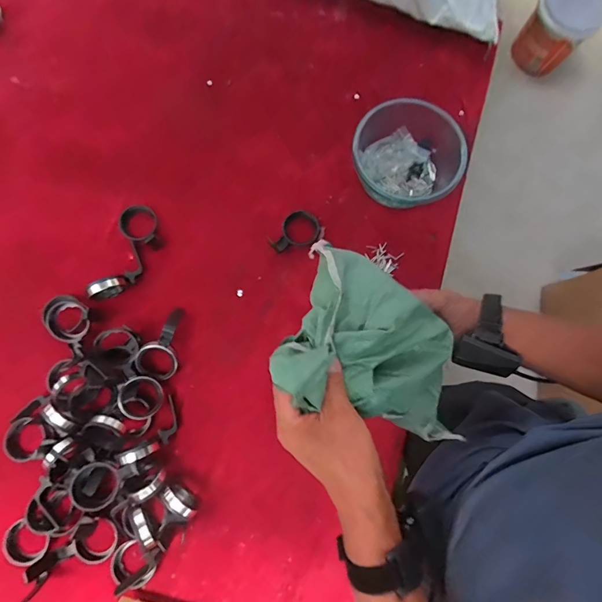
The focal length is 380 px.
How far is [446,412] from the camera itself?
24.07 inches

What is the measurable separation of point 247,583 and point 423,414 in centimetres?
43.3

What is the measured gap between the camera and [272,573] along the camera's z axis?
61.9 cm

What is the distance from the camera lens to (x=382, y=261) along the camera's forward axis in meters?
0.739

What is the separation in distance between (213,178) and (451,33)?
0.534 meters

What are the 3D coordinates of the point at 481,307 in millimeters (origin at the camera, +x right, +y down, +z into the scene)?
(227, 8, 478)

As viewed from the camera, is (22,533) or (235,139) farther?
(235,139)

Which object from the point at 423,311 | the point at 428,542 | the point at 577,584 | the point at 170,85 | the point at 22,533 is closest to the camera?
the point at 577,584

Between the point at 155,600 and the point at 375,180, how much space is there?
0.810 meters

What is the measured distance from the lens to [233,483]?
0.674 metres

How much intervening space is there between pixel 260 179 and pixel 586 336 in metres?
0.602

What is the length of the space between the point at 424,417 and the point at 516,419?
4.40 inches

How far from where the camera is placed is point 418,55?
0.769 metres

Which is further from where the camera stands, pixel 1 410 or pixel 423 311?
pixel 1 410

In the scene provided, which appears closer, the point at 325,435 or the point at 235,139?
the point at 325,435

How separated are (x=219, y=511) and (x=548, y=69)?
1367 mm

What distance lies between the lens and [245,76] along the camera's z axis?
0.799 metres

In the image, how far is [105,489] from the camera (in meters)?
0.622

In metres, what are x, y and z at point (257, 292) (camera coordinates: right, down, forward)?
(-0.084, -0.016, 0.743)

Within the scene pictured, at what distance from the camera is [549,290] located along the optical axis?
1.170 m

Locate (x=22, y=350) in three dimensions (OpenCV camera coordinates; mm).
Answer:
(-482, 86, 659)

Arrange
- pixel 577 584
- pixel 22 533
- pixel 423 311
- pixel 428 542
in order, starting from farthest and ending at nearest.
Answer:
pixel 22 533
pixel 423 311
pixel 428 542
pixel 577 584

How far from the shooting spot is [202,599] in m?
0.609
